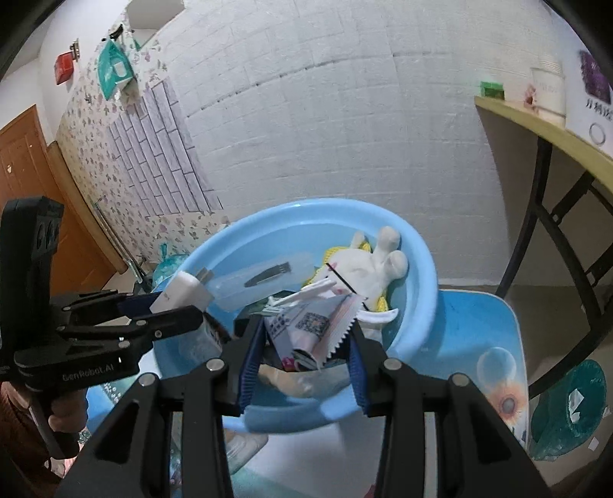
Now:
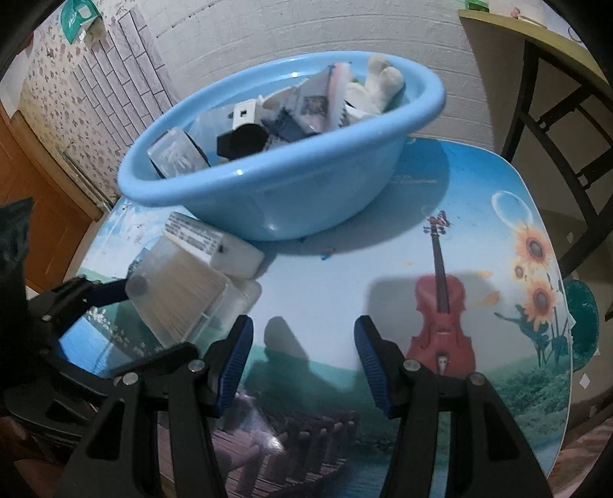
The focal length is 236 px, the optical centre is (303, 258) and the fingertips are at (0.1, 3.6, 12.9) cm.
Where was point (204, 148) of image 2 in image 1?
[222, 321]
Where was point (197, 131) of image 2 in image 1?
[217, 297]
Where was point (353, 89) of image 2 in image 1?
[359, 269]
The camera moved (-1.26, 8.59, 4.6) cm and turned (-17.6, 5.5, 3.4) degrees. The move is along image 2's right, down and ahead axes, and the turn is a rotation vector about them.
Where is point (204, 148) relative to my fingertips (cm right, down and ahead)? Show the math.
Match in image 1: (222, 321)
Lens distortion: too large to triangulate
Depth by eye ~ 17.1 cm
Right of the camera ~ -8.5 cm
Down from the camera ~ -9.4 cm
From the fingertips = (right, down, depth) - fingertips = (-8.5, -9.4, 17.1) - (0.1, 3.6, 12.9) = (-8.6, -13.0, 4.2) cm
If I closed now, would that point be between the fingertips? no
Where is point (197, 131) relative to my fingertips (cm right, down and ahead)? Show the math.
Match in image 1: (217, 297)
Lens distortion: too large to triangulate
Depth by eye ~ 16.6 cm
Right of the camera ~ -9.1 cm
Down from the camera ~ -10.9 cm
From the fingertips = (right, down, depth) - fingertips = (-9.1, -10.9, 16.6) - (0.1, 3.6, 12.9) = (-9.2, -14.5, 3.7) cm
If I closed now, would that point be between the fingertips? no
